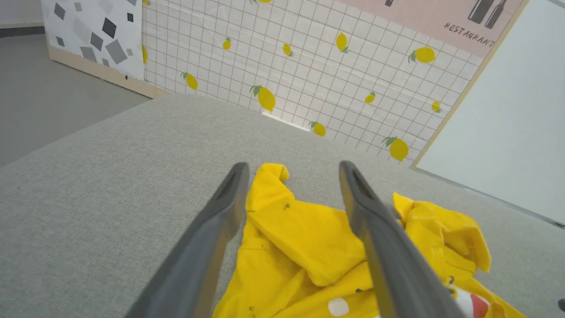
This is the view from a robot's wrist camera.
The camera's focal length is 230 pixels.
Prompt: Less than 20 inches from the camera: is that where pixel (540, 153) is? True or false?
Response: false

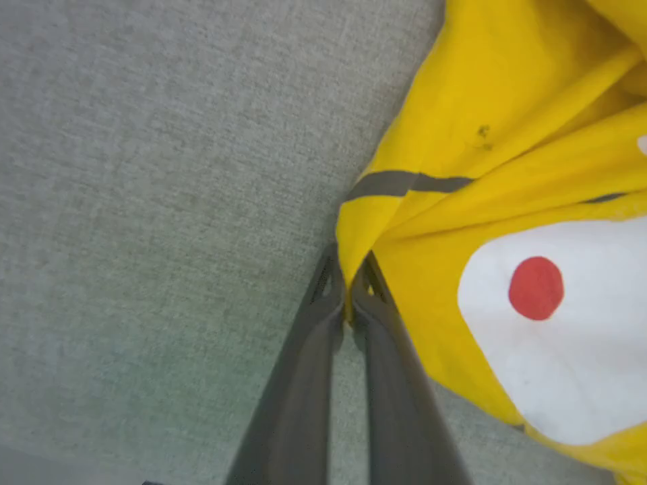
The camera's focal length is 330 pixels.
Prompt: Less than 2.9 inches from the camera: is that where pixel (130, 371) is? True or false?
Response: false

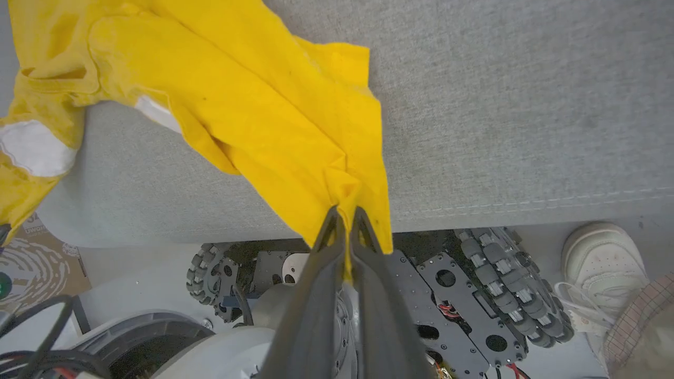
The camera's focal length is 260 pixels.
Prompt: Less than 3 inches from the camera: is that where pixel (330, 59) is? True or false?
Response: false

